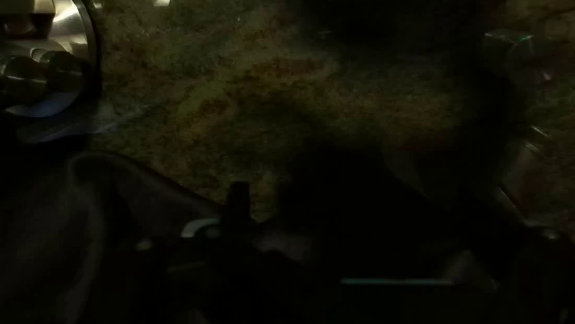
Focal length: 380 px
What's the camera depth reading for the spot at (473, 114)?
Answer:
0.439 metres.
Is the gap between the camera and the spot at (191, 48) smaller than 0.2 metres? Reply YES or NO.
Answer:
NO.
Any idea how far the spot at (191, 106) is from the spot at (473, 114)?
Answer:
0.338 metres.
